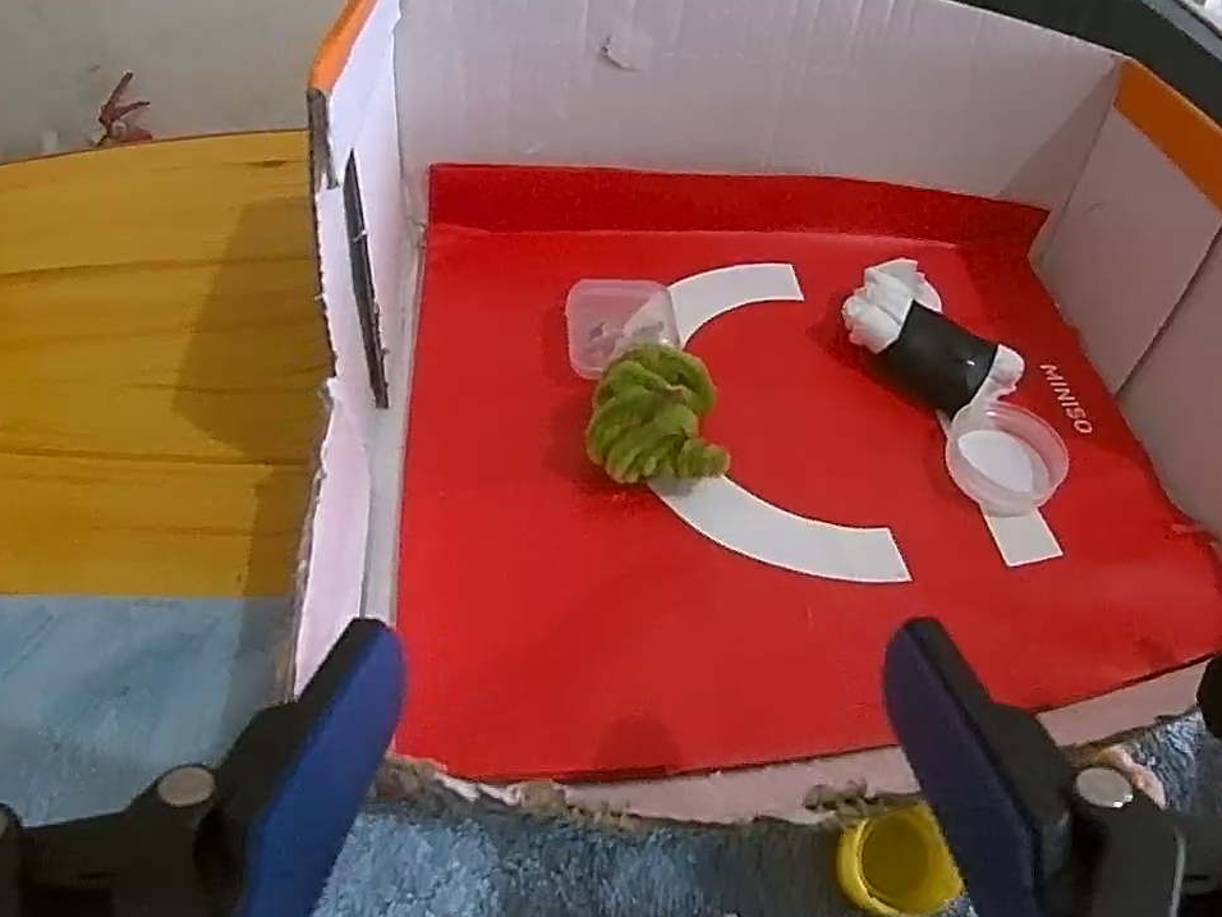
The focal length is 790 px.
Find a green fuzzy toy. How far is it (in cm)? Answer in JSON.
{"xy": [653, 421], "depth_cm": 20.1}
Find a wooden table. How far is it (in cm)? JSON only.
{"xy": [42, 331], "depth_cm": 23.5}
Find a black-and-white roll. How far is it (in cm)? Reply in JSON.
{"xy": [922, 339], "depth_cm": 24.9}
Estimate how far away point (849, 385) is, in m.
0.254
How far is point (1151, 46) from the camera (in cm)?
73.6
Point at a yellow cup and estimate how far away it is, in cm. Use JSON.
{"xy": [897, 861], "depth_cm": 15.2}
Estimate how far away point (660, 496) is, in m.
0.215
